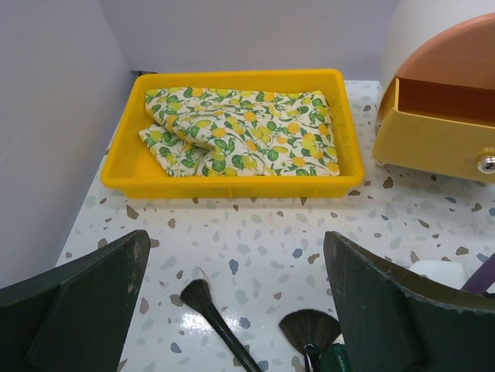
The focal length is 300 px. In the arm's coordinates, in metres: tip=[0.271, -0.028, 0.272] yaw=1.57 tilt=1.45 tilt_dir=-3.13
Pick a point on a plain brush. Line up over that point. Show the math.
Plain brush: pixel (196, 296)
Going straight down, the gripper lands at: (259, 333)
Offset right in the picture: about -0.077 m
Offset up in the picture: about 0.042 m
Picture right, in the arm's axes = (cos(yaw), sin(yaw)) = (cos(1.57), sin(1.57)) = (0.001, 1.000)
Picture up, in the arm's axes = (-sin(yaw), cos(yaw)) = (-1.000, 0.001)
Move = offset right * picture right + offset up * picture up = -0.077 * (0.001, 1.000) + 0.042 * (-1.000, 0.001) = (-0.042, -0.077) m
Goal = tip + move = (0.271, -0.028) + (-0.042, -0.077) = (0.229, -0.105) m
Distance to move = sqrt((-0.042)^2 + (-0.077)^2) = 0.088 m
Lined up before the move (within 0.02 m)? 0.088 >= 0.02, so no
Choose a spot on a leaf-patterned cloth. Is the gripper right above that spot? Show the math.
Leaf-patterned cloth: pixel (206, 132)
Going straight down, the gripper lands at: (259, 333)
Offset right in the picture: about -0.070 m
Offset up in the picture: about 0.265 m
Picture right, in the arm's axes = (cos(yaw), sin(yaw)) = (cos(1.57), sin(1.57)) = (0.001, 1.000)
Picture up, in the arm's axes = (-sin(yaw), cos(yaw)) = (-1.000, 0.001)
Move = offset right * picture right + offset up * picture up = -0.070 * (0.001, 1.000) + 0.265 * (-1.000, 0.001) = (-0.265, -0.070) m
Goal = tip + move = (0.271, -0.028) + (-0.265, -0.070) = (0.006, -0.098) m
Distance to move = sqrt((-0.265)^2 + (-0.070)^2) = 0.274 m
Lined up (within 0.02 m)? 0.274 >= 0.02, so no
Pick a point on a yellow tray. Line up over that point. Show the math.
Yellow tray: pixel (131, 170)
Going straight down, the gripper lands at: (259, 333)
Offset right in the picture: about -0.204 m
Offset up in the picture: about 0.246 m
Picture right, in the arm's axes = (cos(yaw), sin(yaw)) = (cos(1.57), sin(1.57)) = (0.001, 1.000)
Picture up, in the arm's axes = (-sin(yaw), cos(yaw)) = (-1.000, 0.001)
Move = offset right * picture right + offset up * picture up = -0.204 * (0.001, 1.000) + 0.246 * (-1.000, 0.001) = (-0.246, -0.204) m
Goal = tip + move = (0.271, -0.028) + (-0.246, -0.204) = (0.025, -0.232) m
Distance to move = sqrt((-0.246)^2 + (-0.204)^2) = 0.320 m
Lined up before the move (within 0.02 m)? 0.320 >= 0.02, so no
